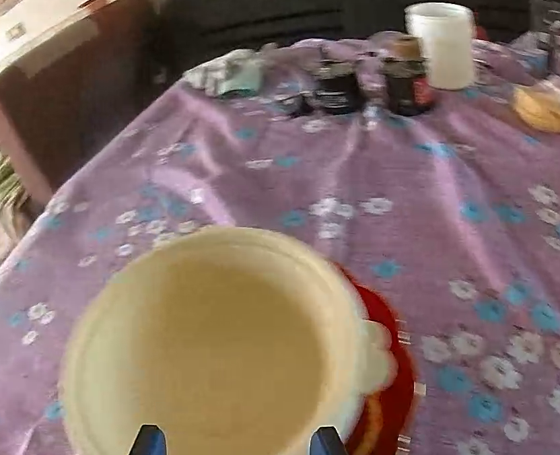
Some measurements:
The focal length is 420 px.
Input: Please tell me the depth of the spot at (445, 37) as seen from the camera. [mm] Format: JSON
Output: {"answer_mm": 462}
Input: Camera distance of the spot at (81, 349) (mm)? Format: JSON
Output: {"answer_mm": 190}
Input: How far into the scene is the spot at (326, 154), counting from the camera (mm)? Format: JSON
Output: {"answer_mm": 445}
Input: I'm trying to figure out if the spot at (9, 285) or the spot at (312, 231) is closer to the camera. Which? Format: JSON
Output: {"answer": "spot at (312, 231)"}
